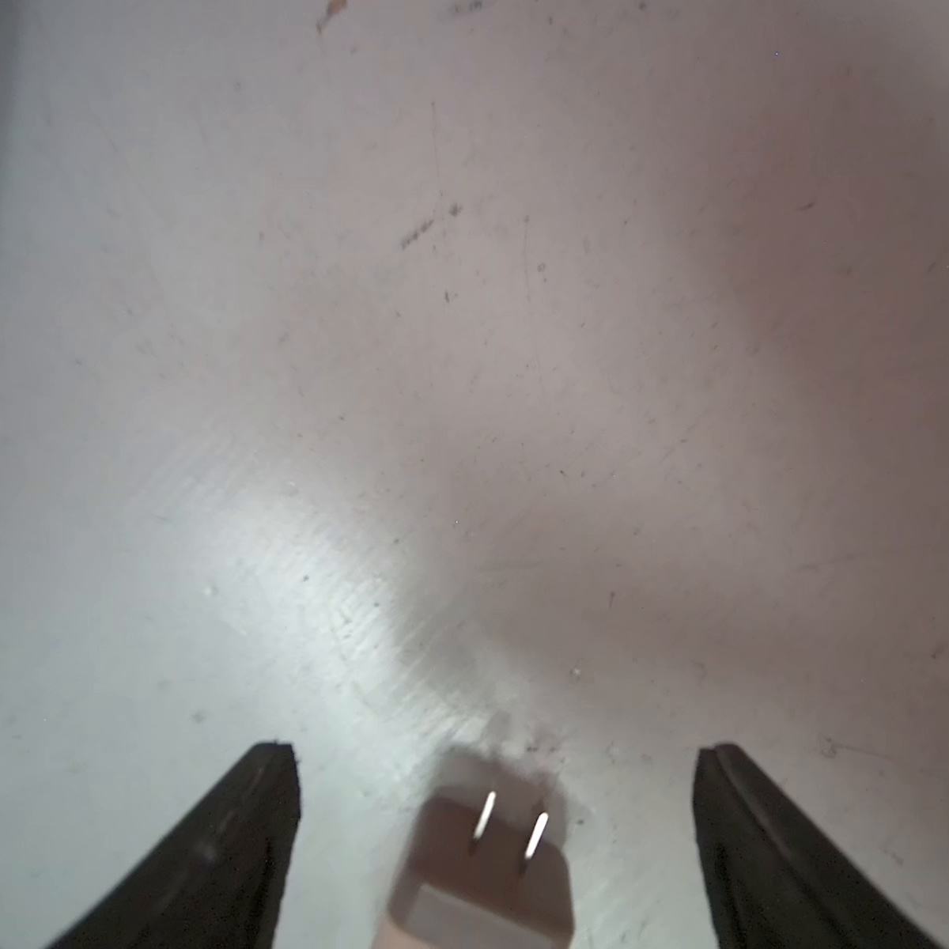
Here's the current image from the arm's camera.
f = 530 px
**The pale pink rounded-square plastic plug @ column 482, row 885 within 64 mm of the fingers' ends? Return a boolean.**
True

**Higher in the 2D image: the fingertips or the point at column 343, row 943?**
The fingertips

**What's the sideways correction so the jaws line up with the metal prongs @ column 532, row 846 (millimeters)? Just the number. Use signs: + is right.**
5

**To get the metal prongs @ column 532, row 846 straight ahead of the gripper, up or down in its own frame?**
down

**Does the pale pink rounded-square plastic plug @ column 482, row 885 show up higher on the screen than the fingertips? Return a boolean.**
False

